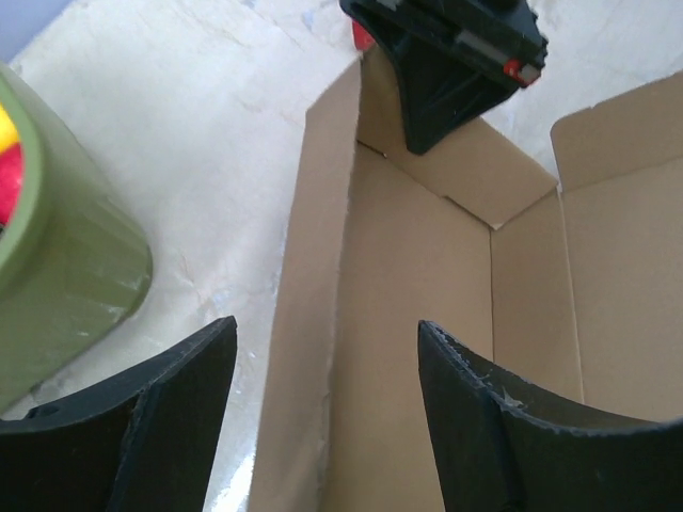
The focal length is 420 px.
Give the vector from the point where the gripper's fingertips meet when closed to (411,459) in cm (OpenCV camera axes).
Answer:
(4.3, 8.6, 8.0)

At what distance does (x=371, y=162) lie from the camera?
272mm

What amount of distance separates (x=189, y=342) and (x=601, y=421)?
0.326 ft

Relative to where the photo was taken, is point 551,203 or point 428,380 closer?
point 428,380

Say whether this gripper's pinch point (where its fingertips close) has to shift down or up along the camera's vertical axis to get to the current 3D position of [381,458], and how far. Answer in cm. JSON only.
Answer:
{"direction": "down", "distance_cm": 7.9}

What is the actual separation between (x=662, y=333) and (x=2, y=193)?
1.378 feet

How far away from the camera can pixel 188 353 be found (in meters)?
0.106

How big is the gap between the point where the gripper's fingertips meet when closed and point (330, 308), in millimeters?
16

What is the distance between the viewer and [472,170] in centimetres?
29.1

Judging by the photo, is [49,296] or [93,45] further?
[93,45]

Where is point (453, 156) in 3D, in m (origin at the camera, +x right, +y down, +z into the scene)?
(0.071, -0.070, 0.280)

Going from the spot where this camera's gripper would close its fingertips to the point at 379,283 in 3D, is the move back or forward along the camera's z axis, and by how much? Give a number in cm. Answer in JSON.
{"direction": "forward", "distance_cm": 10.2}

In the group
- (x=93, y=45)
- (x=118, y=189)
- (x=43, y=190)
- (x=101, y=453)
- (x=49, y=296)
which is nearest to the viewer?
(x=101, y=453)

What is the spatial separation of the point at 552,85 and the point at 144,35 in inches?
16.82

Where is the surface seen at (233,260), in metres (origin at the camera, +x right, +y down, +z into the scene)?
(-0.101, 0.001, 0.365)

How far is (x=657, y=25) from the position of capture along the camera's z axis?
16.41 inches

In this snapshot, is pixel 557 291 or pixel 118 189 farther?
pixel 118 189

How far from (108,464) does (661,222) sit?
288 mm

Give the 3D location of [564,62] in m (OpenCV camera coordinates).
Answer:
(0.215, -0.196, 0.409)

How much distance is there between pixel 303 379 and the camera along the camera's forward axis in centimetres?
16.4

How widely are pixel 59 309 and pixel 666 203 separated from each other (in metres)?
0.377

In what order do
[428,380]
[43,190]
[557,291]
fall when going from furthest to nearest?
1. [557,291]
2. [43,190]
3. [428,380]

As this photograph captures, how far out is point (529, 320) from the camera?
0.288 m

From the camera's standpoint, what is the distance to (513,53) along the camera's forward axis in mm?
185

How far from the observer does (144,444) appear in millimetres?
79

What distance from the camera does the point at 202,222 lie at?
377 millimetres

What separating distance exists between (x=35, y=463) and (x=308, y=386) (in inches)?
4.45
